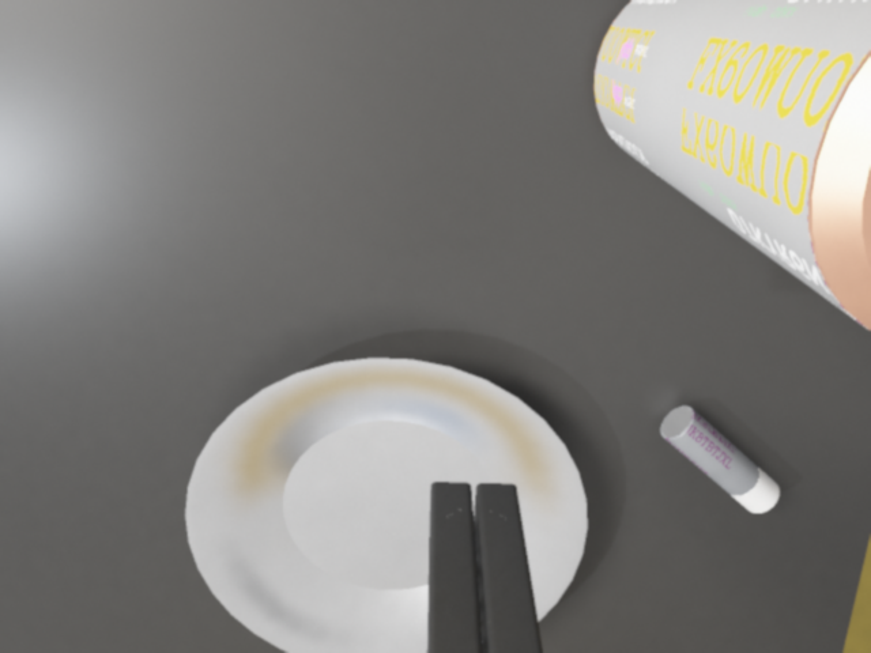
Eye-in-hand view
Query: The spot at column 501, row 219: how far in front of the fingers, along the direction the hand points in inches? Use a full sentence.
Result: Counting only the direction the gripper points, the spot at column 501, row 219 is ahead of the jaw tips by 3.9 inches.
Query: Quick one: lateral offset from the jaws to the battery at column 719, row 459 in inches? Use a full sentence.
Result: The lateral offset of the battery at column 719, row 459 from the gripper fingertips is 3.6 inches right.
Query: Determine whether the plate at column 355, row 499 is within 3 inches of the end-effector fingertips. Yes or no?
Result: No.
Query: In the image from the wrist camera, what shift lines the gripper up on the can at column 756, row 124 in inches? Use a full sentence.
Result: To center the can at column 756, row 124 on the tool axis, the gripper moves 1.6 inches right and 3.1 inches up.
